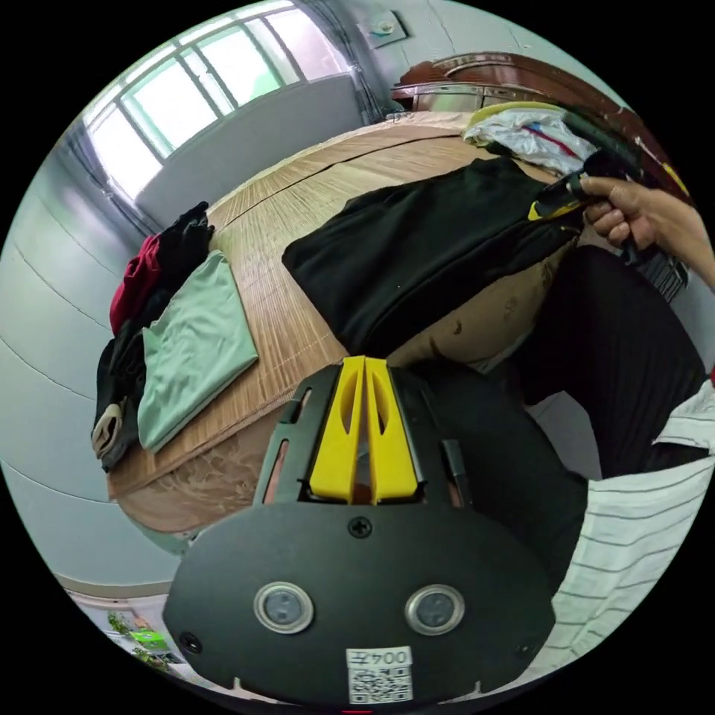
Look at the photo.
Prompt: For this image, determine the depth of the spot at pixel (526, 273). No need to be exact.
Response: about 10 inches

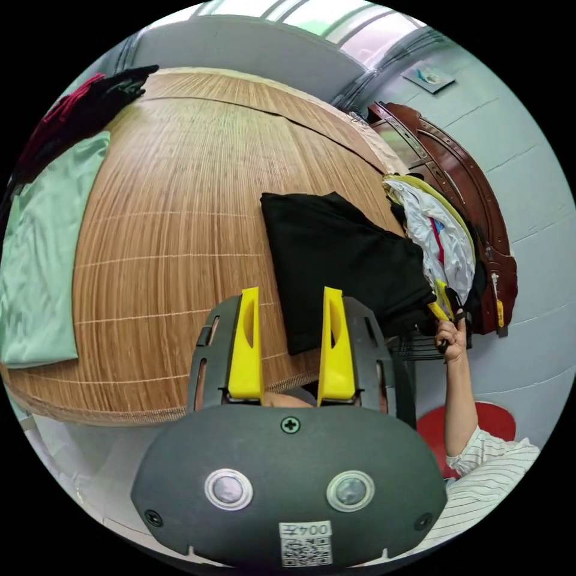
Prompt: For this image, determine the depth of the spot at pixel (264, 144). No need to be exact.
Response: about 14 inches

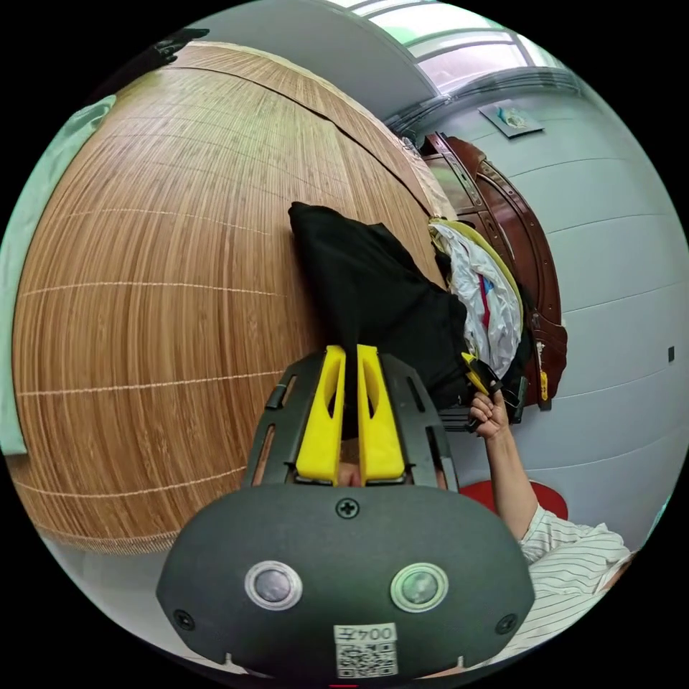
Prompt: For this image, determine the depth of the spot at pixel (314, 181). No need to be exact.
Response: about 11 inches

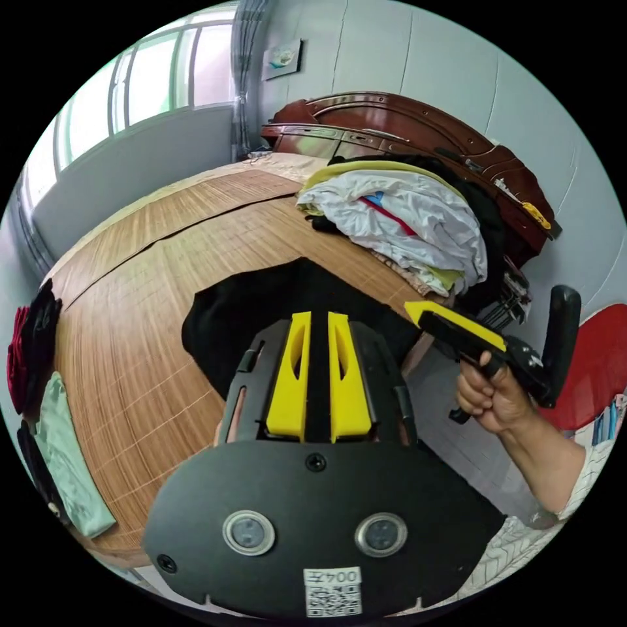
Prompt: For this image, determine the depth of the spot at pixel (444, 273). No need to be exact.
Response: about 19 inches

